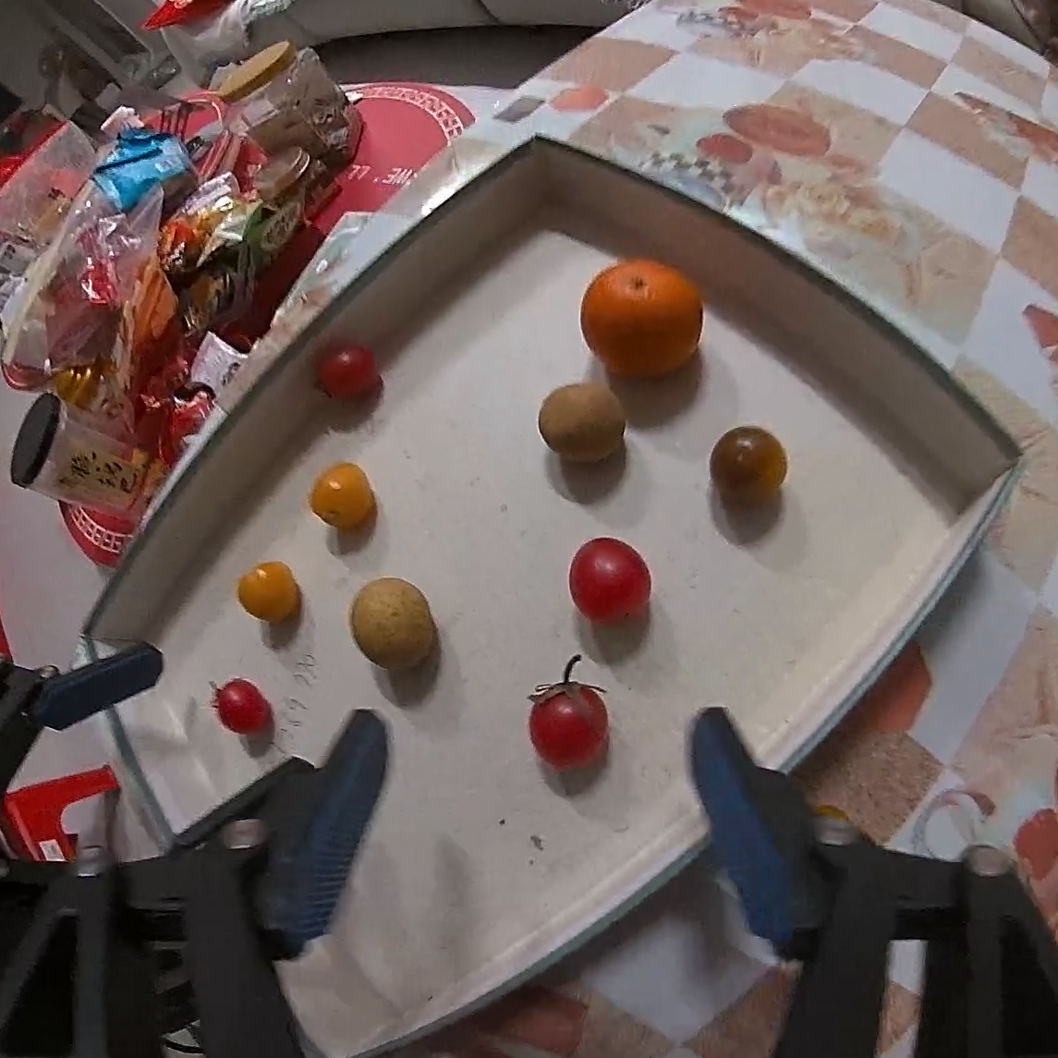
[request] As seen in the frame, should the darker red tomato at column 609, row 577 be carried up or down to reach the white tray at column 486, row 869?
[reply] down
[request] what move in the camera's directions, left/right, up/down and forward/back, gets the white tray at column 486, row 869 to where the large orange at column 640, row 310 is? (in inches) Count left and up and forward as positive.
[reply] -1.8, +6.6, -0.4
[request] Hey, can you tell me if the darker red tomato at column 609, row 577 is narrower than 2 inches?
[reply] Yes.
